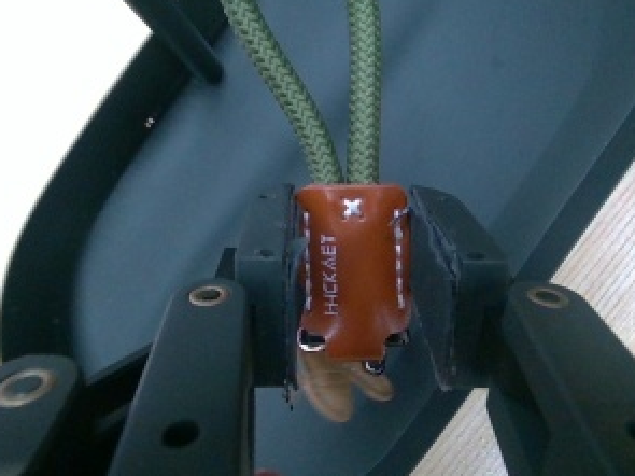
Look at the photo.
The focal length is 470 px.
The spot at pixel x=562, y=48 sits 17 cm from the camera.
Checking the spot at pixel x=530, y=470 against the spot at pixel x=483, y=98, the farther from the camera turns out to be the spot at pixel x=483, y=98.
The estimated depth of the spot at pixel x=78, y=304 from the camera is 19 cm.
When the spot at pixel x=593, y=328 and the spot at pixel x=216, y=229 are compared by distance to the camera, the closer is the spot at pixel x=593, y=328.
The spot at pixel x=435, y=399 lies at roughly 17 cm from the camera.
A straight line from the spot at pixel x=435, y=399 to the spot at pixel x=483, y=98 would be 11 cm long.
